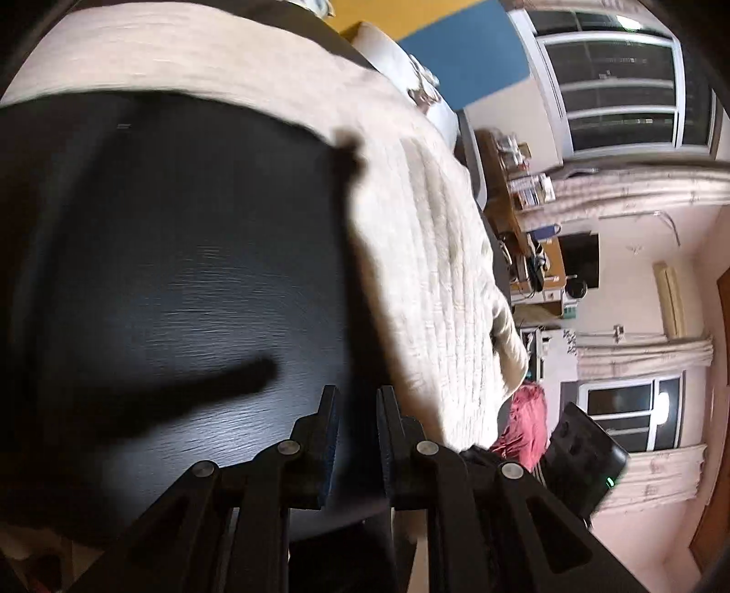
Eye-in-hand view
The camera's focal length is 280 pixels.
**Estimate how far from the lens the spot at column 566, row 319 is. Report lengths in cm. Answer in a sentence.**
The distance from the camera to the spot at column 566, row 319 is 255 centimetres.

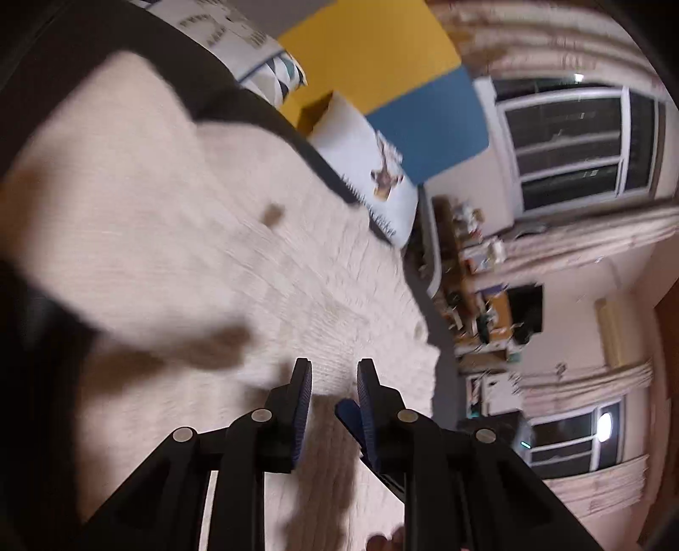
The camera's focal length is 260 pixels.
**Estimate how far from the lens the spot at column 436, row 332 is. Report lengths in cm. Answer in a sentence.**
The distance from the camera to the spot at column 436, row 332 is 61 centimetres.

